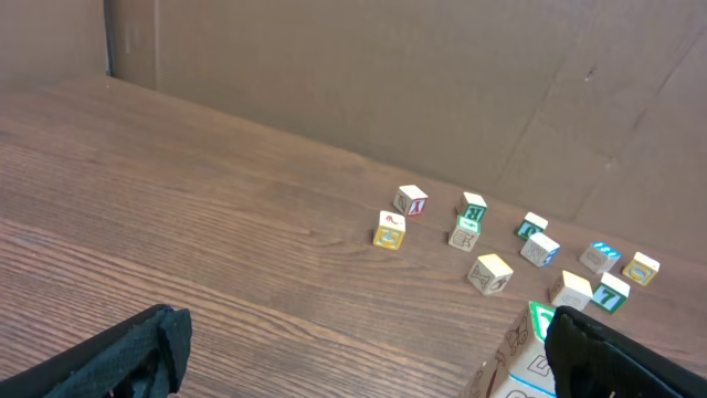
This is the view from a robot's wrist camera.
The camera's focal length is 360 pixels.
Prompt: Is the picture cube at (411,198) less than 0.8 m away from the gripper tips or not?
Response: yes

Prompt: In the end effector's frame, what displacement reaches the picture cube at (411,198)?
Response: right by 0.074 m / down by 0.135 m / forward by 0.356 m

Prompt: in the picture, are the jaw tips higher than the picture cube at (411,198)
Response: no

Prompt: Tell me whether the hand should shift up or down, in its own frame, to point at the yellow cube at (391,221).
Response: down

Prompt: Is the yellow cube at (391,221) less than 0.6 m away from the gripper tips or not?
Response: yes

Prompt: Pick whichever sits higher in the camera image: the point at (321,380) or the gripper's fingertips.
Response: the gripper's fingertips

